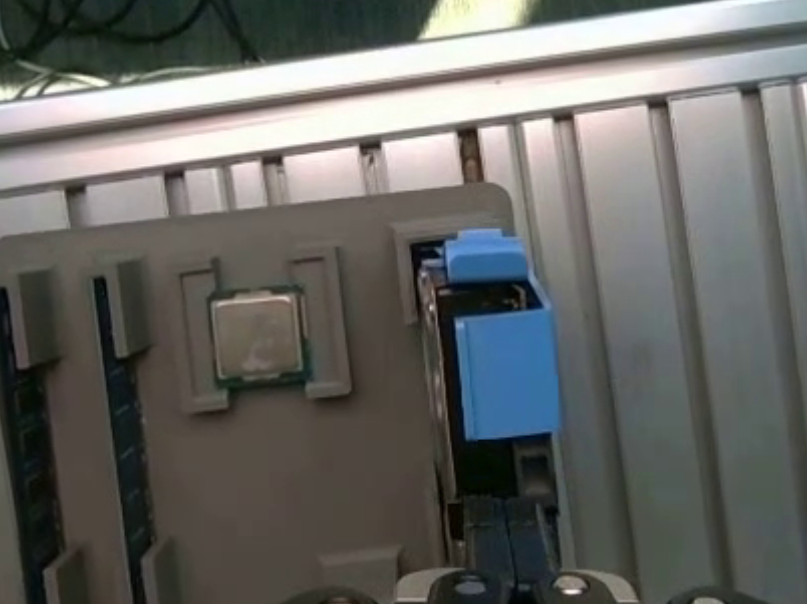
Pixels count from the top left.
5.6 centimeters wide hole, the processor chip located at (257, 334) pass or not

Yes.

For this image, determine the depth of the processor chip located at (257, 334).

302 millimeters.

